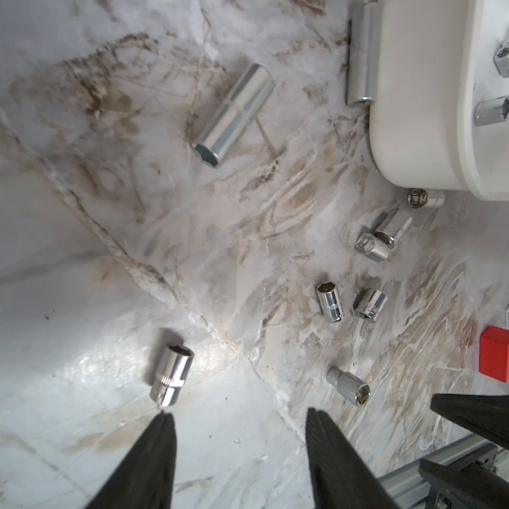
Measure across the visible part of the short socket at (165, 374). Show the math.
True size ≈ 1.5 cm
Edges: (155, 371), (185, 381)
Size in pixels = sqrt((185 - 155)^2 + (381 - 371)^2) = 32 px
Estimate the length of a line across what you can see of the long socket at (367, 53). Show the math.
True size ≈ 1.8 cm
Edges: (349, 52), (380, 54)
Size in pixels = sqrt((380 - 349)^2 + (54 - 52)^2) = 31 px
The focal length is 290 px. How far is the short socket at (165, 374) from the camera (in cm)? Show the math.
Depth = focal length * true size / size in pixels = 290 * 1.5 / 32 = 13.6 cm
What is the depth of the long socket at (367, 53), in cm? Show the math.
Depth = focal length * true size / size in pixels = 290 * 1.8 / 31 = 16.8 cm
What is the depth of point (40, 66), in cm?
10.5
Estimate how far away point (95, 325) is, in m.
0.130
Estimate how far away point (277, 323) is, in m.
0.186
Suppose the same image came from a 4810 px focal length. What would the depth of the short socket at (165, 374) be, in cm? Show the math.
Depth = focal length * true size / size in pixels = 4810 * 1.5 / 32 = 225.5 cm
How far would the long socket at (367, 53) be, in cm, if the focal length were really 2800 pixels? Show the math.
Depth = focal length * true size / size in pixels = 2800 * 1.8 / 31 = 162.6 cm
